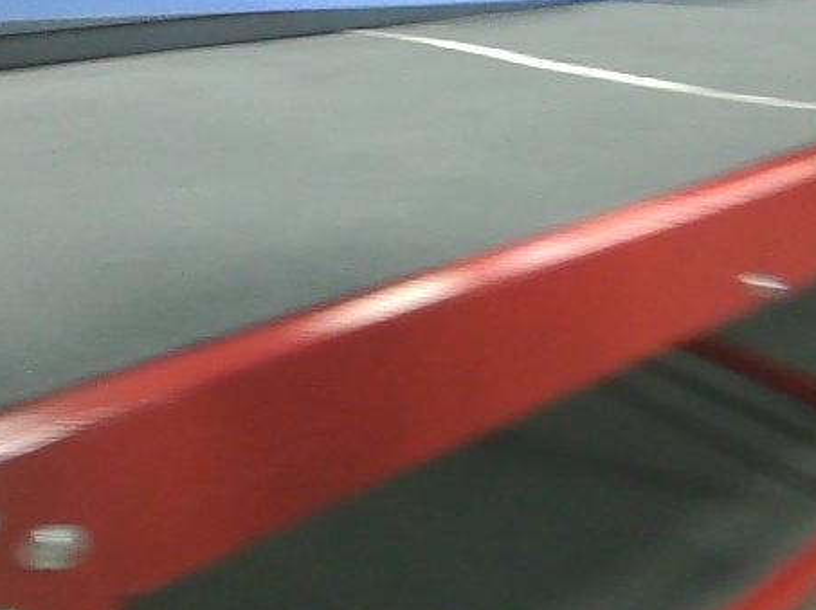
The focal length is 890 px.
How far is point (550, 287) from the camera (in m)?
0.47
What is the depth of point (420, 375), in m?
0.41
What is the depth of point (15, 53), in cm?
111.3
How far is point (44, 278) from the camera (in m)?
0.50
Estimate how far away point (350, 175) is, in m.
0.69
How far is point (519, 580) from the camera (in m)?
1.37
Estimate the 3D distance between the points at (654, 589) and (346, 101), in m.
0.88
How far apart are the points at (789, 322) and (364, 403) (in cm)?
32.1
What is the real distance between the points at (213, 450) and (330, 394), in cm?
5.5
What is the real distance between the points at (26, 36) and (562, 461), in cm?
96.0
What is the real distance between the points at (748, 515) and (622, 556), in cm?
25.9
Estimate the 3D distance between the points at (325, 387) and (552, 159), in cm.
37.2
